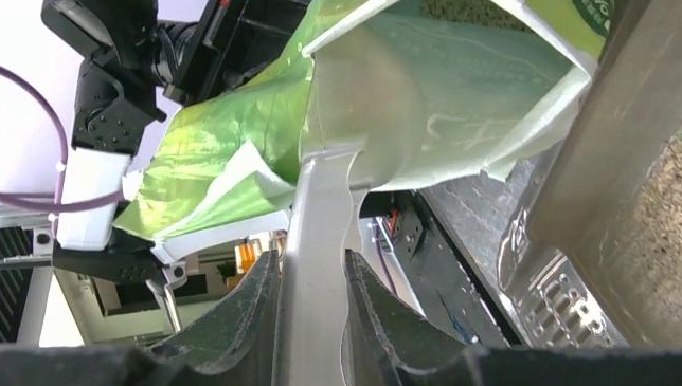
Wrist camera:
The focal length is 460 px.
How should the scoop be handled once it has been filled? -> It should be kept level and moved slowly so that its contents do not spill.
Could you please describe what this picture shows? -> A gripper with dark fingers holds a translucent scoop at the opening of a green and white bag, with another robotic arm at the bag's left and a container of granular material on the right.
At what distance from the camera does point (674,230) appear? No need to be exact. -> 0.28 m
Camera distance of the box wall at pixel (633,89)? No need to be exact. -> 0.26 m
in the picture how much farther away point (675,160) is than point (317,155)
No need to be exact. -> 0.12 m
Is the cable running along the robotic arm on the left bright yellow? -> No, the cable is purple.
